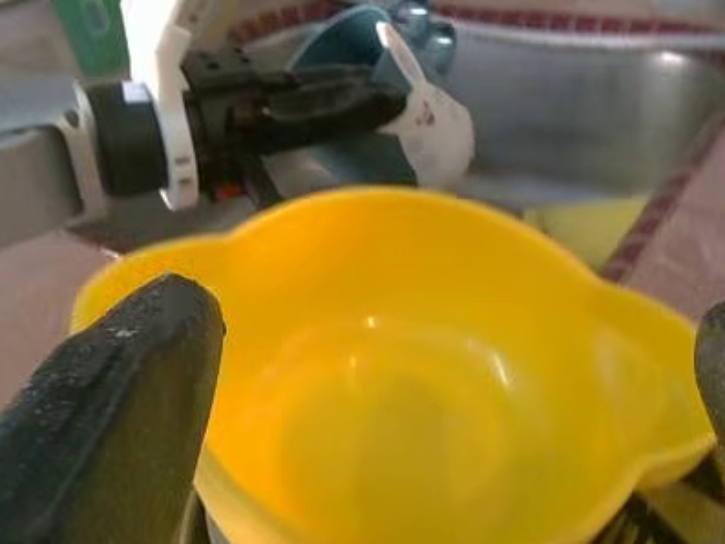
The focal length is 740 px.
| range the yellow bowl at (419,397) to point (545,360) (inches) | 1.4 |
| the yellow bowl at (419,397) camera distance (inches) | 7.8 |
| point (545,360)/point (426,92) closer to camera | point (545,360) |
